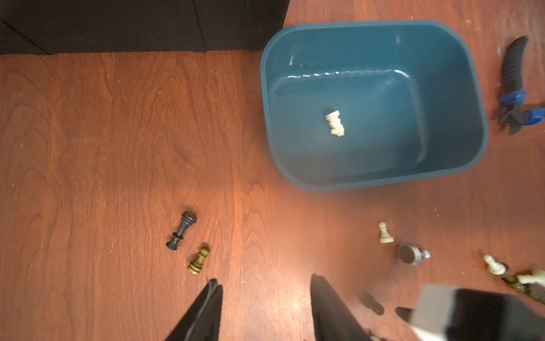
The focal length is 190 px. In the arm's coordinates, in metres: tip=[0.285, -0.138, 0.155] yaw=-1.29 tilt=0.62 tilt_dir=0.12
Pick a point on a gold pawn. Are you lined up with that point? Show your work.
Gold pawn: pixel (196, 265)
Spot straight below the gripper: (256, 233)
Offset right in the image ≈ -0.069 m
Offset up in the image ≈ -0.031 m
Image right, in the arm's axes = (cos(yaw), sin(yaw)) = (cos(-1.29), sin(-1.29)) = (0.277, -0.961)
Image up, in the arm's axes = (-sin(yaw), cos(yaw)) = (0.961, 0.277)
Move = offset right * image right + offset up * image up = -0.069 * (0.277, -0.961) + (-0.031) * (0.961, 0.277) = (-0.049, 0.058) m
Goal = tip + move = (0.285, -0.138) + (-0.049, 0.058) = (0.236, -0.080) m
Length of the move = sqrt((-0.049)^2 + 0.058^2) = 0.076 m
Lined up (within 0.02 m)? 0.076 >= 0.02, so no
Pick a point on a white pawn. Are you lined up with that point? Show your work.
White pawn: pixel (387, 238)
Spot straight below the gripper: (256, 233)
Offset right in the image ≈ 0.173 m
Offset up in the image ≈ -0.009 m
Image right, in the arm's axes = (cos(yaw), sin(yaw)) = (cos(-1.29), sin(-1.29)) = (0.277, -0.961)
Image up, in the arm's axes = (-sin(yaw), cos(yaw)) = (0.961, 0.277)
Move = offset right * image right + offset up * image up = 0.173 * (0.277, -0.961) + (-0.009) * (0.961, 0.277) = (0.039, -0.169) m
Goal = tip + move = (0.285, -0.138) + (0.039, -0.169) = (0.324, -0.307) m
Length of the move = sqrt(0.039^2 + (-0.169)^2) = 0.173 m
Lined up (within 0.02 m)? 0.173 >= 0.02, so no
